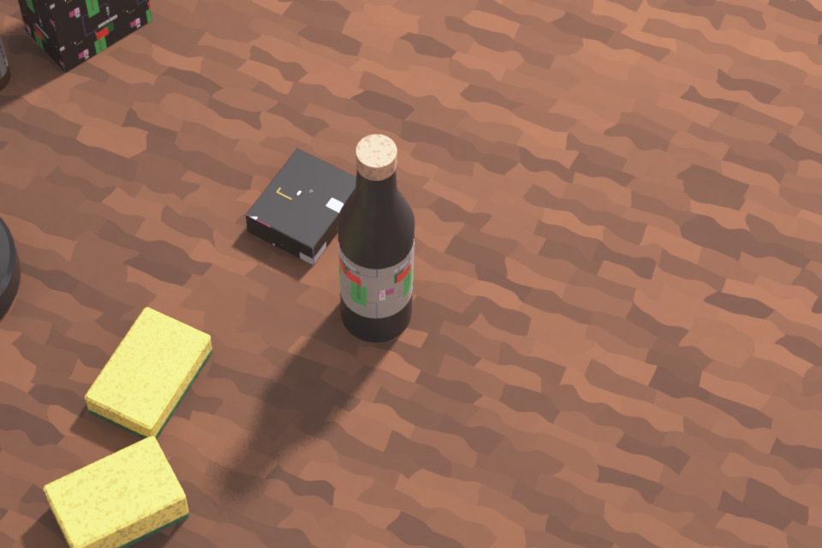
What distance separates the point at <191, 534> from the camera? 1.40 metres.
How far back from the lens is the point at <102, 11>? 1.61 metres.
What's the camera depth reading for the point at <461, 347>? 1.49 metres.
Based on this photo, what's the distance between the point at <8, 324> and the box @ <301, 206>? 0.26 metres.
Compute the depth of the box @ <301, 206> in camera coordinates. 1.53 metres.
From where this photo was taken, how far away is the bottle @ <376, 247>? 1.37 metres.
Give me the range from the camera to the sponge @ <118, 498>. 1.37 metres.
